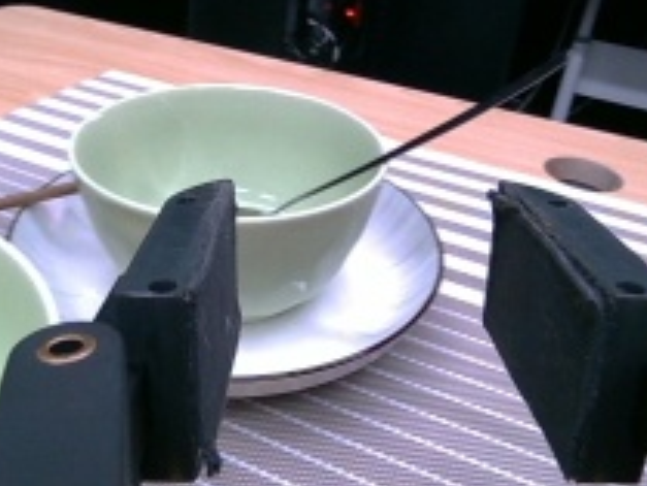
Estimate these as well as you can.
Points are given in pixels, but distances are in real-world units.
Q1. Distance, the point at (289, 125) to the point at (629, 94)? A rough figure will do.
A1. Approx. 167 cm

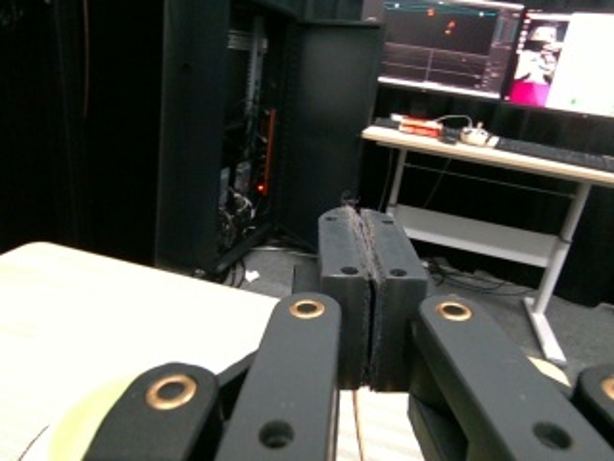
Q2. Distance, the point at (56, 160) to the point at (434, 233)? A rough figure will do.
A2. Approx. 150 cm

